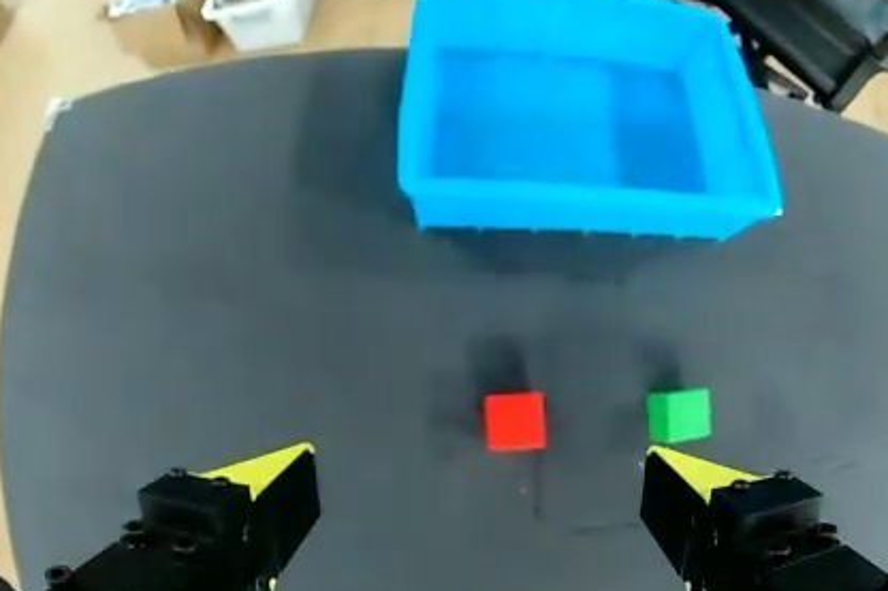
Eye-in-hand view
Of the red cube and the empty box, the one with the larger depth is the empty box.
A gripper closing on the red cube needs an opening of about 3.2 centimetres.
